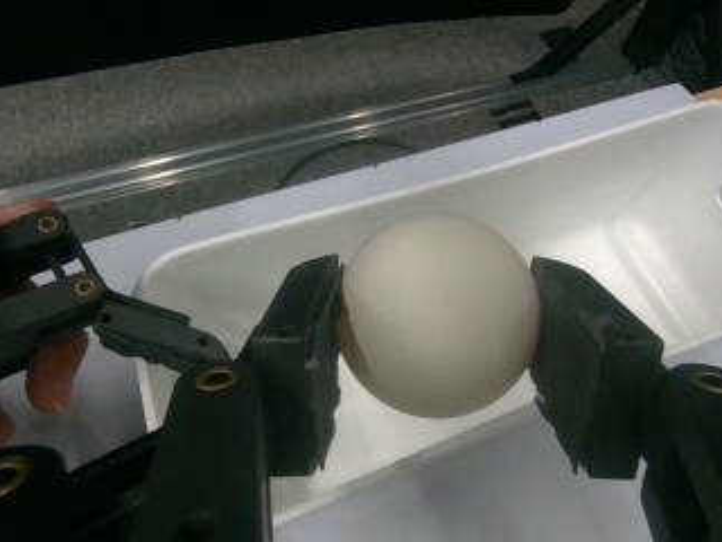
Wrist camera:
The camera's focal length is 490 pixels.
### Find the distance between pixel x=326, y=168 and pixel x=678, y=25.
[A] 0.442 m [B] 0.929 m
B

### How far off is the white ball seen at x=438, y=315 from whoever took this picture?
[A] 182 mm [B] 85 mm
B

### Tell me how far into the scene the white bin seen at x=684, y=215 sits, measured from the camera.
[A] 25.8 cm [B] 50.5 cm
A

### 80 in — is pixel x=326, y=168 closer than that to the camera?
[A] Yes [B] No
A

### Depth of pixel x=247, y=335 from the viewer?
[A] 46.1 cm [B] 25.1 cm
B

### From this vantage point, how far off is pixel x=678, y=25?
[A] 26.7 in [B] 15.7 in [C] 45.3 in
C

